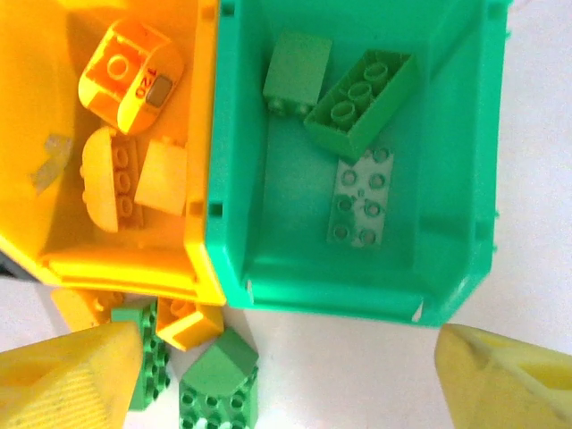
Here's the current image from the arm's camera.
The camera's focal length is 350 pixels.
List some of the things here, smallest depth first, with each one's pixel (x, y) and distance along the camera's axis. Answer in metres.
1. green toy brick: [349, 118]; 0.183 m
2. green toy brick: [297, 71]; 0.196 m
3. orange plastic bin: [46, 46]; 0.196 m
4. orange toy brick: [133, 71]; 0.202 m
5. green toy brick: [359, 203]; 0.205 m
6. orange toy brick: [162, 186]; 0.206 m
7. green toy brick: [220, 390]; 0.207 m
8. orange toy brick: [109, 170]; 0.210 m
9. orange toy brick: [185, 325]; 0.213 m
10. orange toy brick: [80, 309]; 0.219 m
11. green toy brick: [153, 379]; 0.225 m
12. green plastic bin: [271, 187]; 0.229 m

